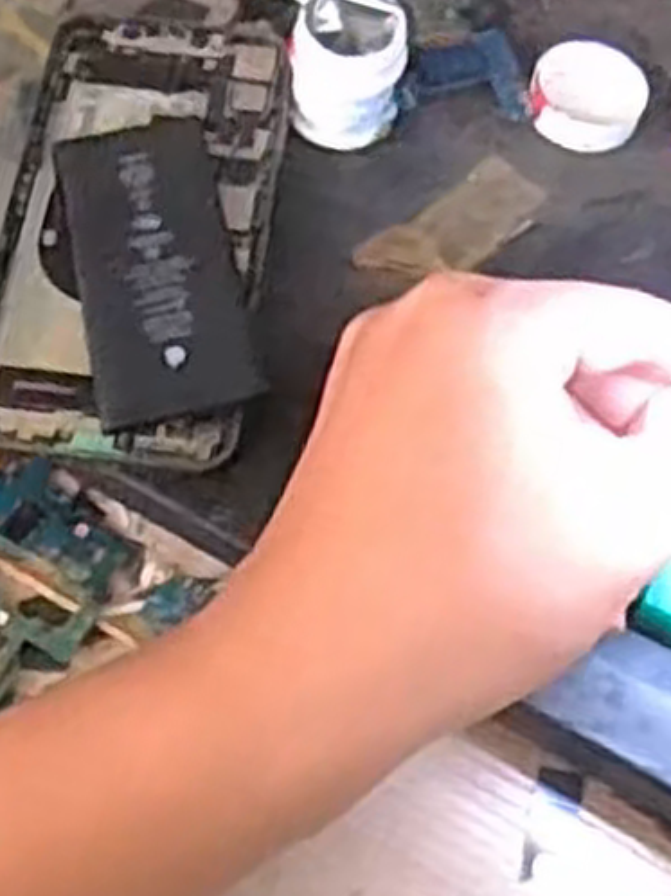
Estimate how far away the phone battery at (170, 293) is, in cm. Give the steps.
Endpoints: (129, 127), (182, 420)
Physical size ≈ 8.2 cm
Apparent size = √((182 - 129)² + (420 - 127)²) = 298 px
Focal length ≈ 1420 px
Depth = focal length · physical size / apparent size = 1420 · 8.2 / 298 = 39.1 cm
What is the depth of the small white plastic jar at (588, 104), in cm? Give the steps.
Endpoints: (527, 96), (650, 96)
Physical size ≈ 3.8 cm
Apparent size = 650 - 527 = 123 px
Depth = focal length · physical size / apparent size = 1420 · 3.8 / 123 = 43.9 cm
